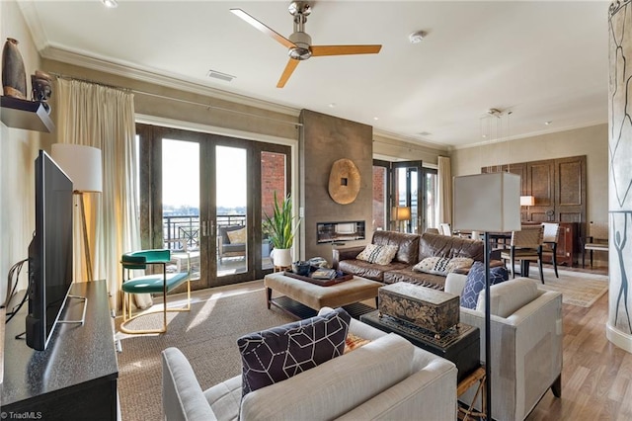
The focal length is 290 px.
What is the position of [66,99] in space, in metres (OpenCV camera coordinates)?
(-2.68, -1.19, 3.13)

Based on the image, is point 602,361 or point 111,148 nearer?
point 602,361

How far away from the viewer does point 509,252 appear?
4828 millimetres

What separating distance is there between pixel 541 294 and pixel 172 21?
143 inches

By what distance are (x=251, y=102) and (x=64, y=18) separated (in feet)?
7.68

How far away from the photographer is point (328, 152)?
5.41 metres

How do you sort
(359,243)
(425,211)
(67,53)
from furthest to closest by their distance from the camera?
(425,211) → (359,243) → (67,53)

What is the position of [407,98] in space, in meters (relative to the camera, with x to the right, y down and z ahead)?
(1.43, -1.76, 4.59)

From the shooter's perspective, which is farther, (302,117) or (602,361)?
(302,117)

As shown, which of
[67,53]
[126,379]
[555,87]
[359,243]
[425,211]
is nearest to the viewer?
[126,379]

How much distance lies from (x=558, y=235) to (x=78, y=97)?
779 cm

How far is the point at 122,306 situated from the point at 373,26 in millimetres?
4069

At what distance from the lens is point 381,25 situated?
272cm

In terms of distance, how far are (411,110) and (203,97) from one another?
3.44 meters

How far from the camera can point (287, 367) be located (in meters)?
0.93

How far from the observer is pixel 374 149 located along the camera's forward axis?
21.6ft

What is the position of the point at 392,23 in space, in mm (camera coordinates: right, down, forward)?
(707, -1728, 2695)

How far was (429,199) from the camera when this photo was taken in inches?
305

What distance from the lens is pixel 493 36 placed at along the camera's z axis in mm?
2883

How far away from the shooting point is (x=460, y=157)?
8078 mm

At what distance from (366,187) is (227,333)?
410cm

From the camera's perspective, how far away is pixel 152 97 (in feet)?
12.4

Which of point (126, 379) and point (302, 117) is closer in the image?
point (126, 379)
